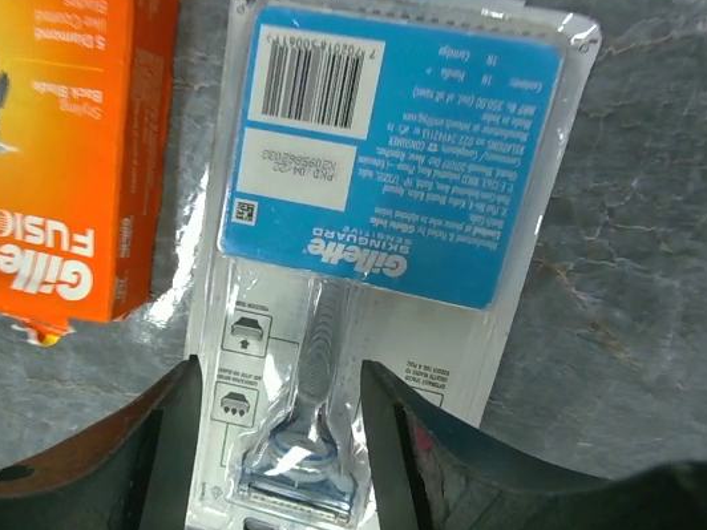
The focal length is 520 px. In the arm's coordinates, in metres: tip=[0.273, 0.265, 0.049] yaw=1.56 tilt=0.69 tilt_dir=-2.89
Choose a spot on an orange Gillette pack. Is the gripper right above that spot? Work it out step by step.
Orange Gillette pack: pixel (19, 94)
Going straight down, the gripper lands at: (301, 342)
Gap right in the picture ≈ -0.080 m
Gap up in the picture ≈ 0.081 m
Picture right, in the arm's axes = (cos(yaw), sin(yaw)) = (cos(1.56), sin(1.56)) = (0.011, 1.000)
Picture up, in the arm's axes = (-sin(yaw), cos(yaw)) = (-1.000, 0.011)
Move = gap right × picture right + gap up × picture up = -0.080 × (0.011, 1.000) + 0.081 × (-1.000, 0.011) = (-0.082, -0.079) m
New position = tip + move = (0.273, 0.265) + (-0.082, -0.079) = (0.191, 0.186) m
Distance to move = √((-0.082)² + (-0.079)²) = 0.114 m
Lined up (within 0.02 m)? 0.114 ≥ 0.02, so no
